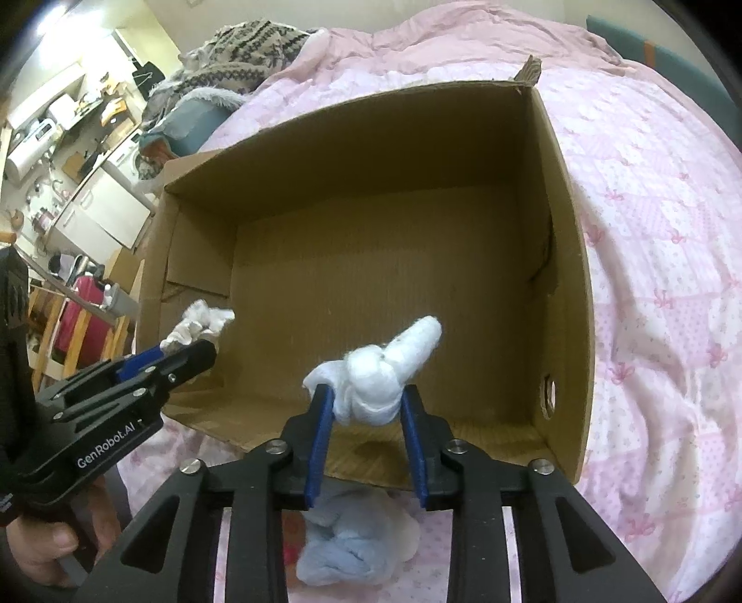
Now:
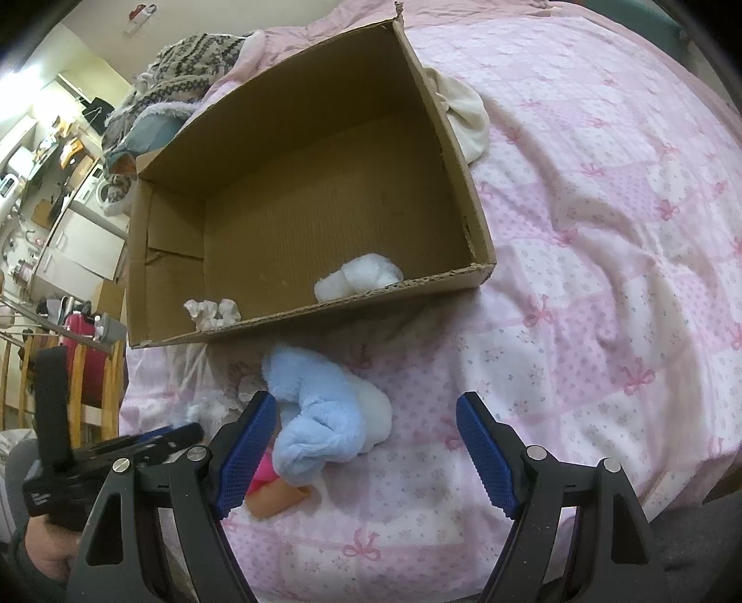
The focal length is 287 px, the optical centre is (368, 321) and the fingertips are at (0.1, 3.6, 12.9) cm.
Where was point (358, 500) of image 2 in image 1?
[367, 596]
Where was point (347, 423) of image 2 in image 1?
[379, 560]
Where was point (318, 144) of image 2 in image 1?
[387, 197]
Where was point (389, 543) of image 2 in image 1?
out of view
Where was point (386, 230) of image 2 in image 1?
[447, 332]
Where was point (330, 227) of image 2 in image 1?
[382, 310]
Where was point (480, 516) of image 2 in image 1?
out of view
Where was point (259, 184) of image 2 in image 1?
[306, 226]
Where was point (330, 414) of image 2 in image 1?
[365, 552]
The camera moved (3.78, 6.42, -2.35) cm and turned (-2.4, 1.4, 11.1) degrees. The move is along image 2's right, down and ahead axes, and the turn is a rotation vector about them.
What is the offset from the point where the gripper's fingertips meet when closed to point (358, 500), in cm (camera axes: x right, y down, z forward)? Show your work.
Match in image 1: (367, 596)
Lens distortion: too large to triangulate
Estimated depth ~ 15.8 cm
Right of the camera ~ -0.6 cm
Down from the camera ~ 11.5 cm
From the fingertips = (right, down, depth) - fingertips = (-0.6, 11.5, 15.8) - (0.1, 3.6, 12.9) = (-0.7, 7.9, 2.9) cm
Would closing now pinch that exact spot? no
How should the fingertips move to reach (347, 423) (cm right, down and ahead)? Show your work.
Match in image 1: (379, 560)
Lens distortion: too large to triangulate
Estimated depth ~ 13.8 cm
Right of the camera ~ -1.0 cm
Down from the camera ~ 5.1 cm
From the fingertips = (right, down, depth) - fingertips = (-1.0, 5.1, 13.8) - (0.1, 3.6, 12.9) = (-1.1, 1.5, 0.9) cm
Would closing now pinch that exact spot? maybe
